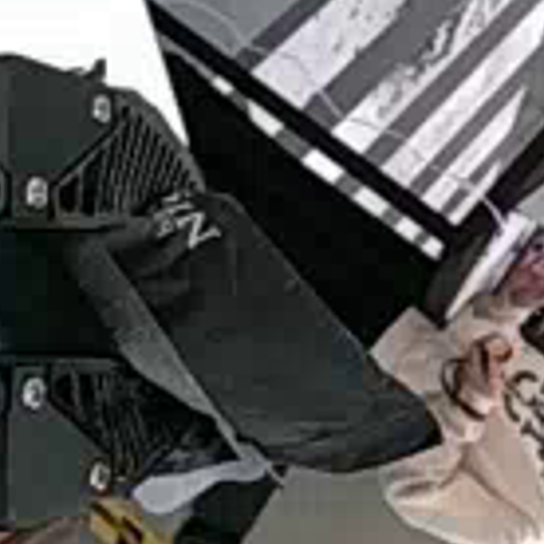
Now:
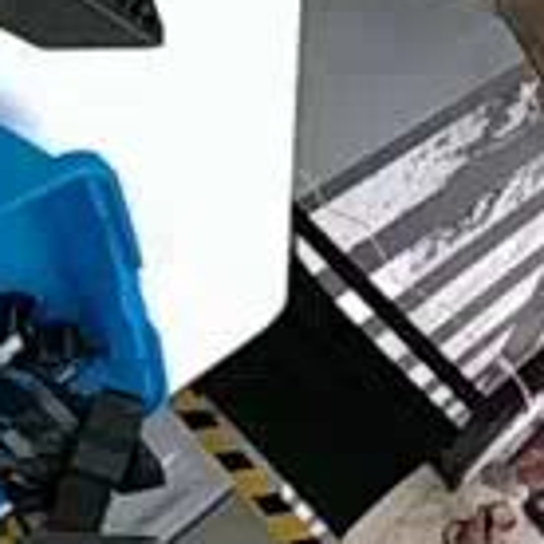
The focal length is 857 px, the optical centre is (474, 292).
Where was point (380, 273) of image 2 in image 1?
[343, 126]
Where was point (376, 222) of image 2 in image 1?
[328, 69]
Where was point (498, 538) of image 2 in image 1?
[497, 370]
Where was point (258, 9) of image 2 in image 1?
out of view
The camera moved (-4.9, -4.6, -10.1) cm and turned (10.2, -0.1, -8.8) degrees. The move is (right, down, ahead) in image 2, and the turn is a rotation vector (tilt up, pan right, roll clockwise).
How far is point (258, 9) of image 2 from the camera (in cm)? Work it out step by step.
In image 1: out of view, so can't triangulate
Depth: about 54.6 cm
